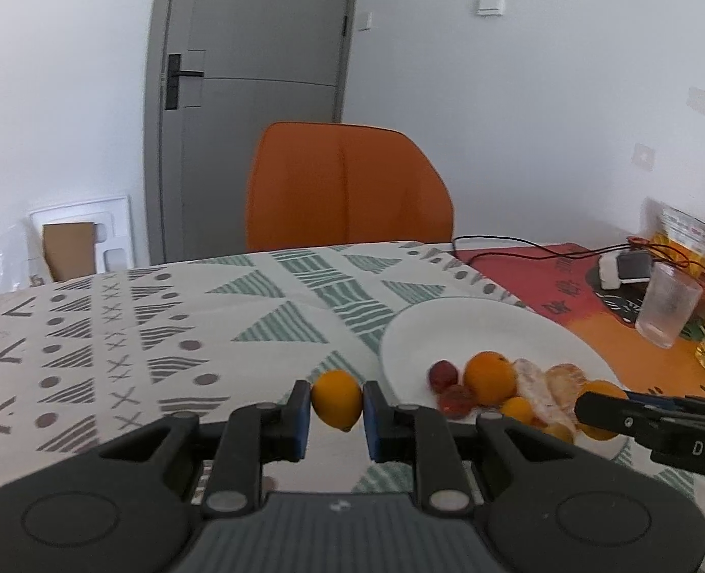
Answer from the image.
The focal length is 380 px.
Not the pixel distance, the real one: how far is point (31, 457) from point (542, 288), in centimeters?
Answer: About 61.5 centimeters.
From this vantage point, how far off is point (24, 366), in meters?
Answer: About 0.223 meters.
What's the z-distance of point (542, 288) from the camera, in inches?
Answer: About 20.4 inches.
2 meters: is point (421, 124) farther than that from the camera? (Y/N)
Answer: N.
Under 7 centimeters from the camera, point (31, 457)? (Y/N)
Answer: N.
